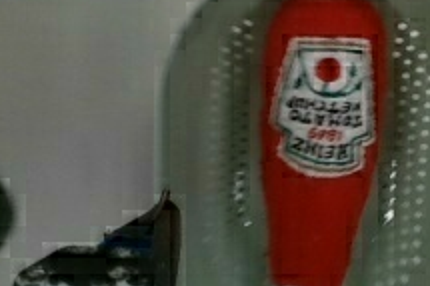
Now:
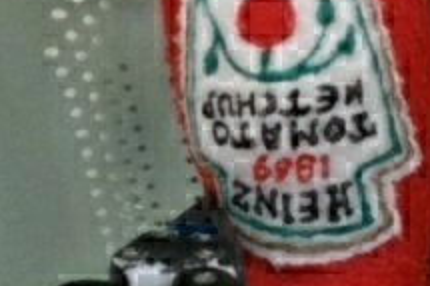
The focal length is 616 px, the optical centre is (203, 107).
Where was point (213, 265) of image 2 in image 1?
on the gripper
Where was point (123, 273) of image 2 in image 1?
on the gripper
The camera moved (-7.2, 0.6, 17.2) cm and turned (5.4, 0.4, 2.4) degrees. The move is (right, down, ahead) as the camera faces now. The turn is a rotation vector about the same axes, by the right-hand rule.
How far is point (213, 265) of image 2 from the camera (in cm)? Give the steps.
In image 1: it moves with the camera, so can't triangulate
Depth ≈ 11.5 cm
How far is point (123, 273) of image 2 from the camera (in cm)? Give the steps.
In image 1: it moves with the camera, so can't triangulate
Depth ≈ 11.6 cm
